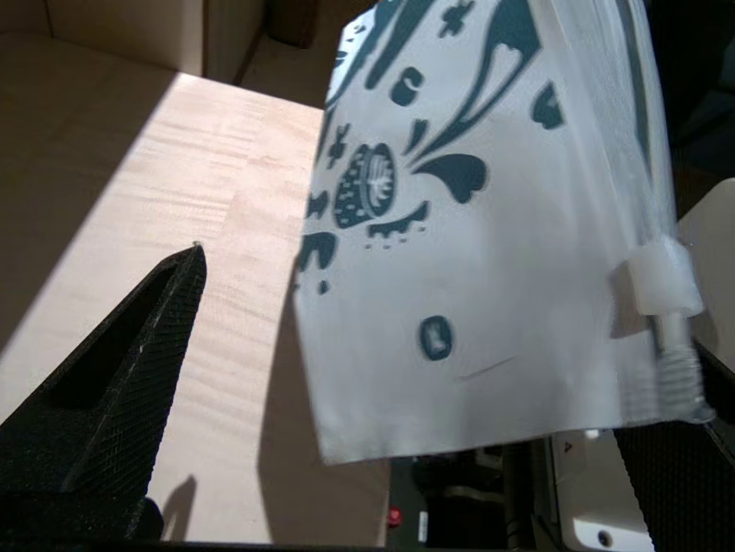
<question>the depth at the spot at pixel column 227, row 477? A rough figure will do.</question>
<answer>24 centimetres</answer>
<question>How far is the spot at pixel column 10, row 90 from where the picture was taken? A rough figure will do.</question>
<answer>36 centimetres</answer>
<question>The spot at pixel column 26, row 208 farther than the spot at pixel column 219, row 463 by? A rough figure will do.</question>
<answer>6 centimetres</answer>
<question>distance from camera to the spot at pixel column 54, row 298? A rough figure will do.</question>
<answer>27 centimetres</answer>
<question>Need to know if the spot at pixel column 269, row 428 is further from the camera than the spot at pixel column 266, row 108.</question>
<answer>no</answer>
